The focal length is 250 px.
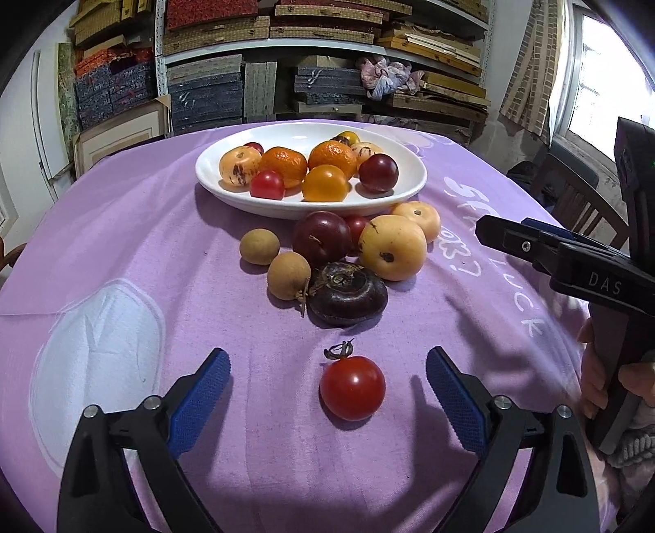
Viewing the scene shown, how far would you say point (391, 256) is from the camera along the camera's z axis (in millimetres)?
155

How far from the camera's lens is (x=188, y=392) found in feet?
0.241

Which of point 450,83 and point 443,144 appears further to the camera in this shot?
point 450,83

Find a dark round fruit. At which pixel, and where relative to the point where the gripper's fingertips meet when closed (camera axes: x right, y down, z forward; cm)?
[347, 293], offset (1.1, -2.7, 0.9)

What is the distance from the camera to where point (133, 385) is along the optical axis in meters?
0.106

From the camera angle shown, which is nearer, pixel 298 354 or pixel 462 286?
pixel 298 354

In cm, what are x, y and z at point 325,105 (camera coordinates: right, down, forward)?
(-1.7, -91.7, 109.9)

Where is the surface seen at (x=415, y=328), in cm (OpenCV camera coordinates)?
(5.5, 3.1, 15.1)

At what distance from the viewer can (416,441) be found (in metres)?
0.104

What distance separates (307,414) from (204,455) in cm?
5.8

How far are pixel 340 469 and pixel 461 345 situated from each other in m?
0.105

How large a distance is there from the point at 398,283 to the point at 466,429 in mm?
118

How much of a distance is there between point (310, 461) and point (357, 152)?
0.897ft

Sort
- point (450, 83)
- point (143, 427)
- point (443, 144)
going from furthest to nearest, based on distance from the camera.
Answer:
point (450, 83)
point (443, 144)
point (143, 427)

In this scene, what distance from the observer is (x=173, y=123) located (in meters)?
0.948

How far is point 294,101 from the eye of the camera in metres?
1.114

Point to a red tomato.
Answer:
(352, 388)

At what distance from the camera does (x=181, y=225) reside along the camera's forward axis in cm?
20.3

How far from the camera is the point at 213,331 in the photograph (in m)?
0.139
